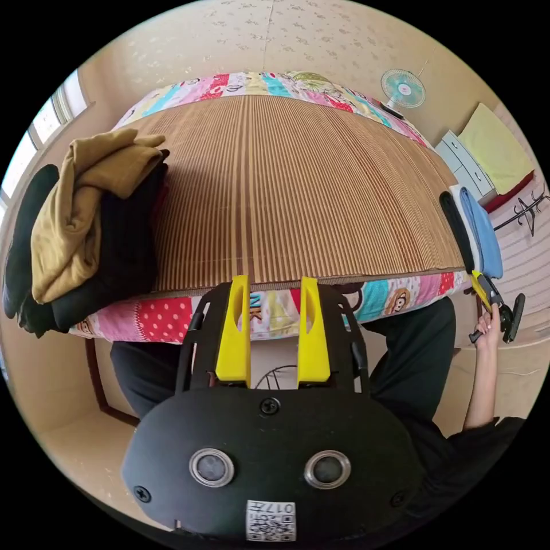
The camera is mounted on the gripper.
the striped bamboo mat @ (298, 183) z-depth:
26.6 cm
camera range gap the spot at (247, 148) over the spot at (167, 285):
8.1 cm
